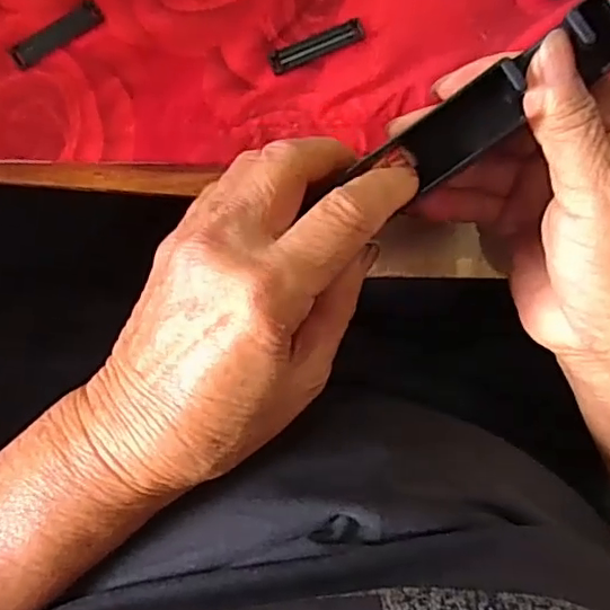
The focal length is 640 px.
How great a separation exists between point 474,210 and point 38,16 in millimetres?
217

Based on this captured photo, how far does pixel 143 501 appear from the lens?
219 mm

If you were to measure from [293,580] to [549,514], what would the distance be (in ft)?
0.357

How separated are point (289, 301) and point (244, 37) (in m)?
0.159

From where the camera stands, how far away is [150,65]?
0.965ft

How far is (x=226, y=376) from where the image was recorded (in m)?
0.206

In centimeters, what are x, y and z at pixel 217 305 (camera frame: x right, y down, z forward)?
(-2.9, 0.0, 20.2)

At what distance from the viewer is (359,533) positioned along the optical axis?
0.758ft

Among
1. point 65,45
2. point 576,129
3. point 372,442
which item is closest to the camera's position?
point 576,129

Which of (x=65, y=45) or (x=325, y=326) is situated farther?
(x=65, y=45)

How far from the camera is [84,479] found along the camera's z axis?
213 millimetres

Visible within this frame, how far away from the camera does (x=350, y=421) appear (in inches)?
10.93

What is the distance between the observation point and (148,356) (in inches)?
8.51

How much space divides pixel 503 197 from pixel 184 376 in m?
0.161

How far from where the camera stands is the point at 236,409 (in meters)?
0.212

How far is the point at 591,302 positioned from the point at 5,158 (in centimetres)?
25.7

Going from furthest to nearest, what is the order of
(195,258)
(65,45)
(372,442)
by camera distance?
(65,45), (372,442), (195,258)

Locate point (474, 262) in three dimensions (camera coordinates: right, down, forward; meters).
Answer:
(0.084, -0.022, 0.331)

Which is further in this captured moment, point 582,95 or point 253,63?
point 253,63

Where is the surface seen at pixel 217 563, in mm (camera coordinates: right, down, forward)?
(-32, 92, 226)

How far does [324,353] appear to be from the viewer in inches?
9.39

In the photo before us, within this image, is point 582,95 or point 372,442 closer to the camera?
point 582,95

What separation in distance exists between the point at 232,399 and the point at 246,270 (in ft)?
0.146
